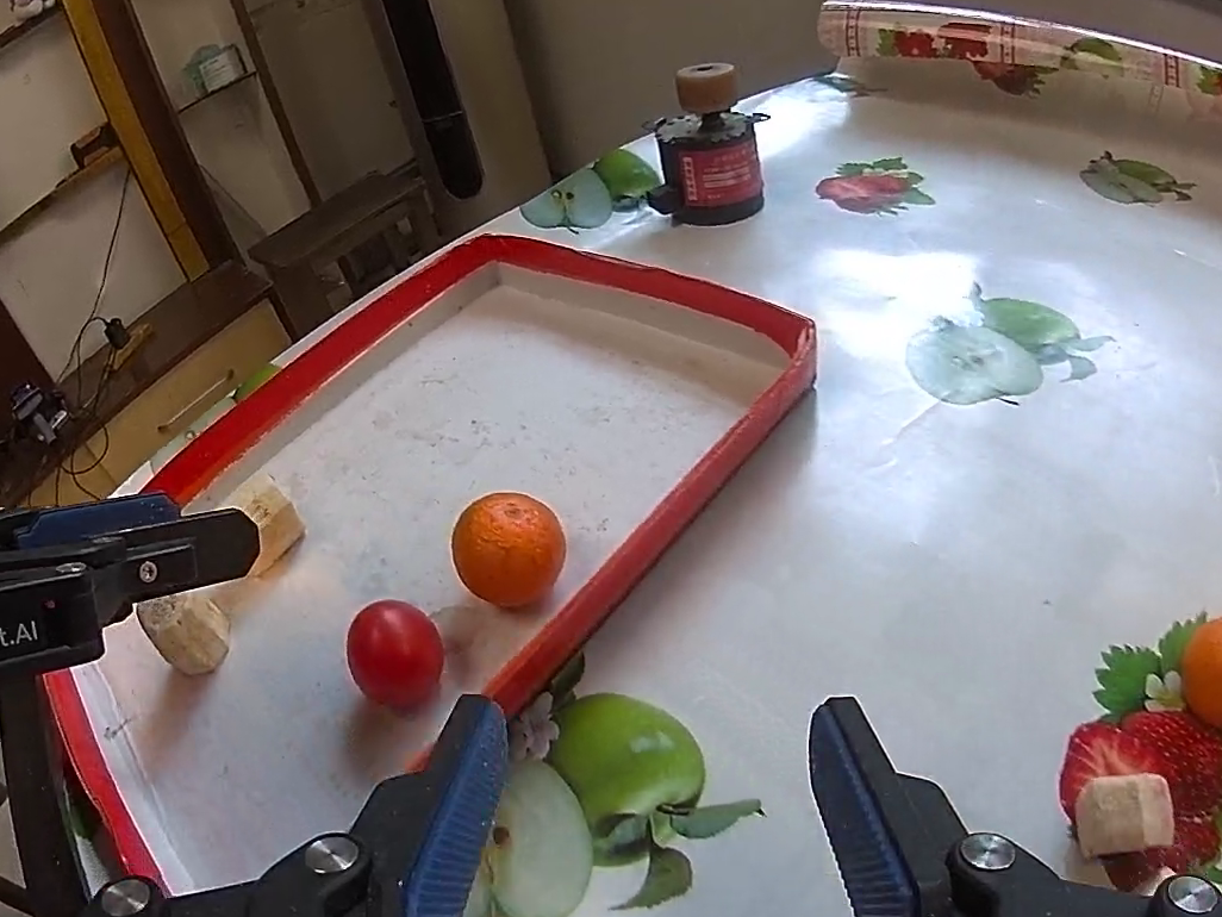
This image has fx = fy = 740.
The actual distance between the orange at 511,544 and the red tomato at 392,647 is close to 5 cm.
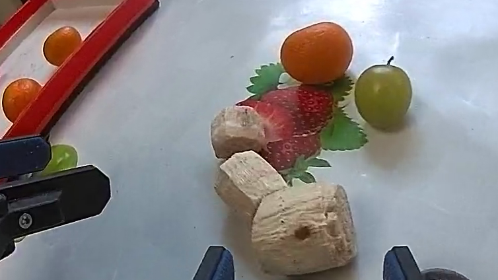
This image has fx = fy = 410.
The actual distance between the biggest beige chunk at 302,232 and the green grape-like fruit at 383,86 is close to 8 cm.
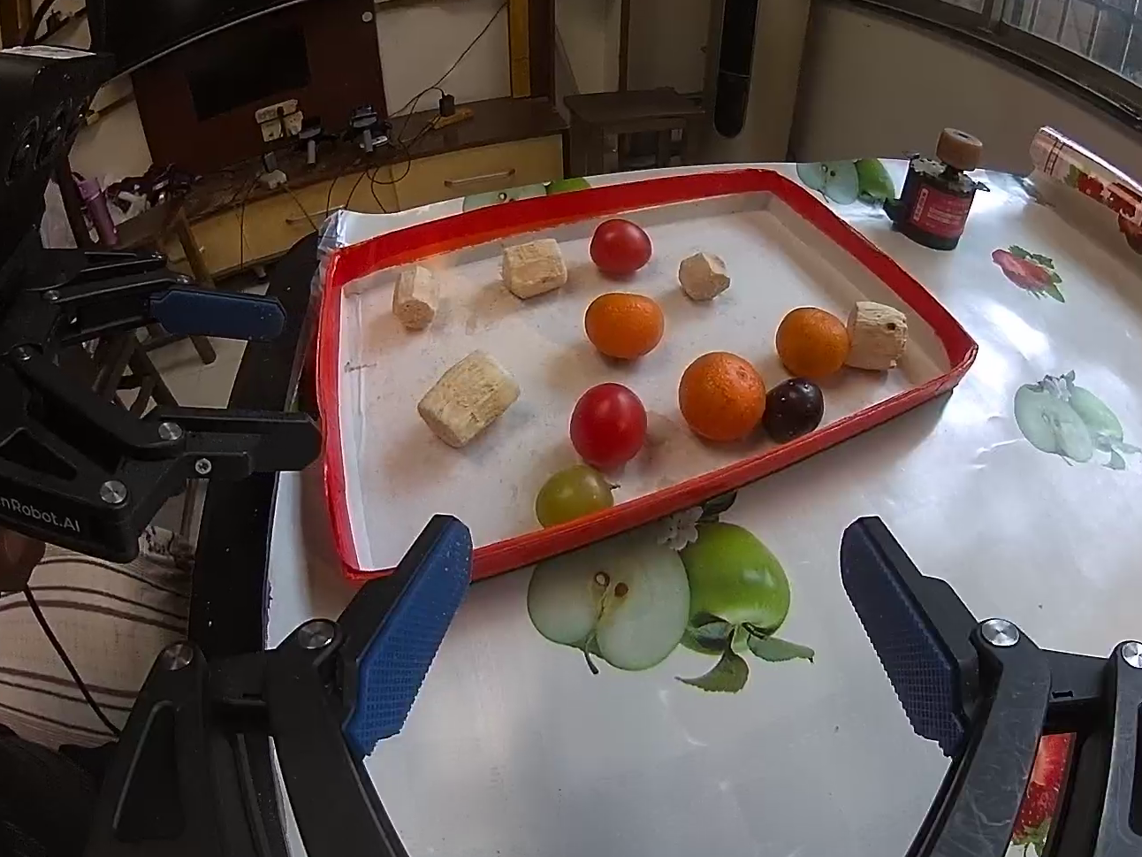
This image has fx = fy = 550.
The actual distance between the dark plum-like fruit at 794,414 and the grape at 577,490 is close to 9 cm.
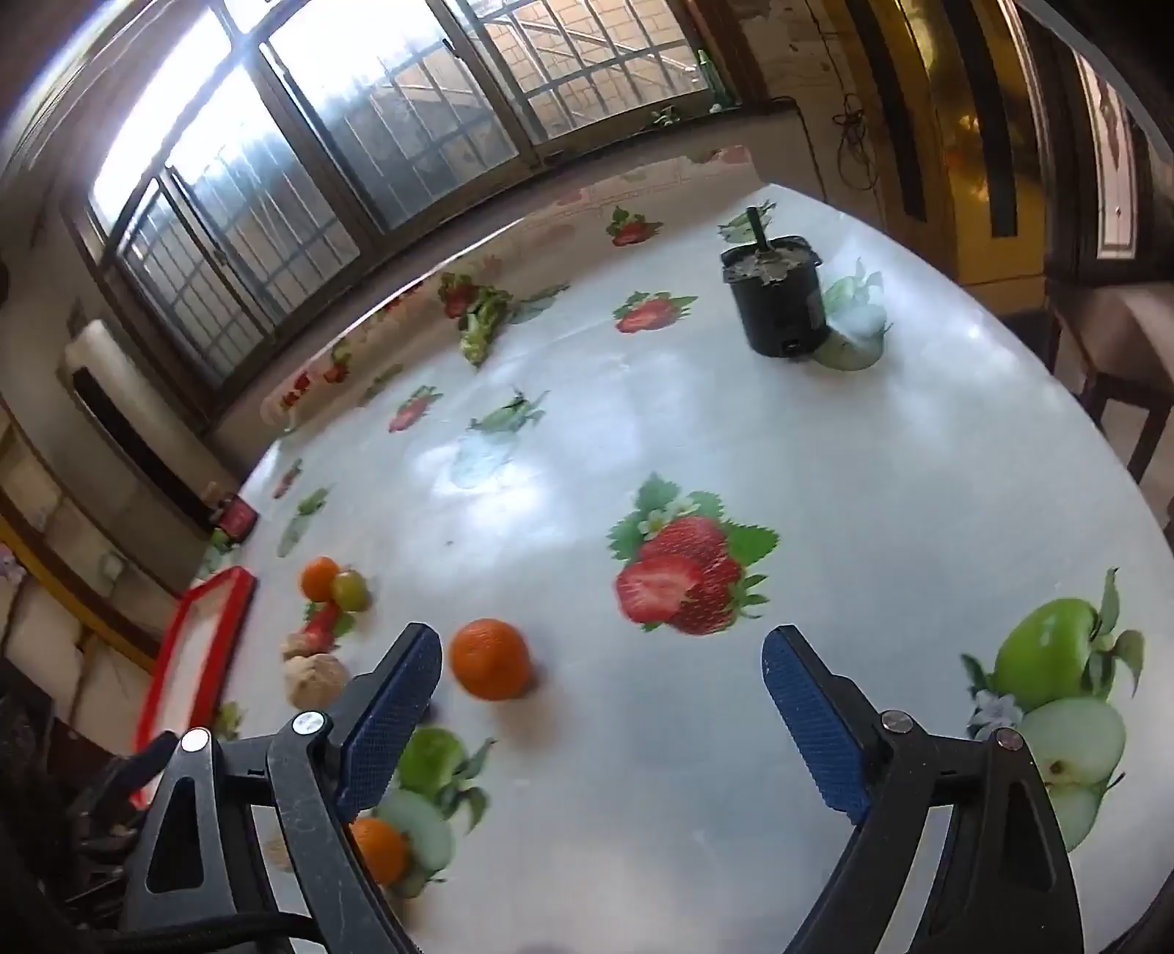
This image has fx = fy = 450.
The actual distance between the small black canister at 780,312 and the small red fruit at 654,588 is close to 17 cm.
